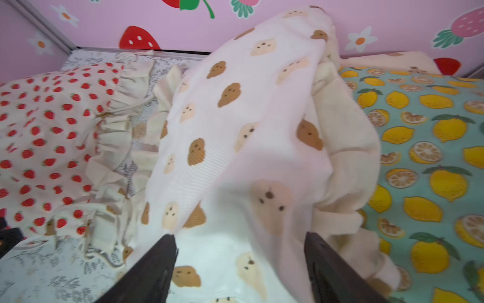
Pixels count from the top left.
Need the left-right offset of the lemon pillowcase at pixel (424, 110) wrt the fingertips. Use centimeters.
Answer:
20 centimeters right, approximately.
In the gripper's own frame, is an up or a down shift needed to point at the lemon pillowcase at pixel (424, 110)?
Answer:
It's up in the gripper's frame.
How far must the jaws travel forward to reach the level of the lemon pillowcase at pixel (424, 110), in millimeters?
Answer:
Approximately 118 millimeters.
